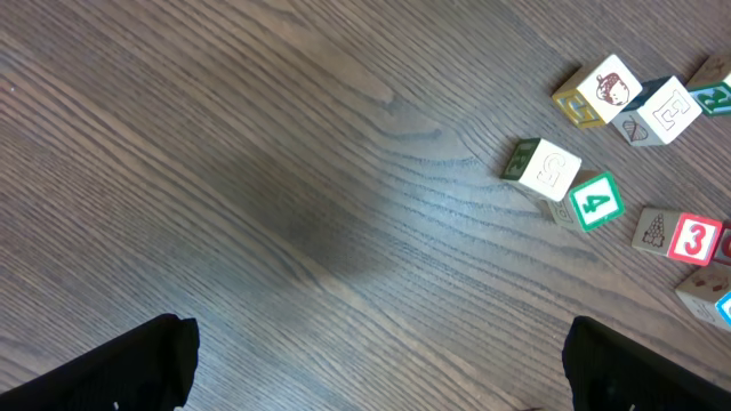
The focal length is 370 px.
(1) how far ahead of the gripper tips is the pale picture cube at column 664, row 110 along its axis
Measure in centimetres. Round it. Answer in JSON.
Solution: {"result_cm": 16}
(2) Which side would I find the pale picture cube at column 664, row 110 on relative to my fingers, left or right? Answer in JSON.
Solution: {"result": "right"}
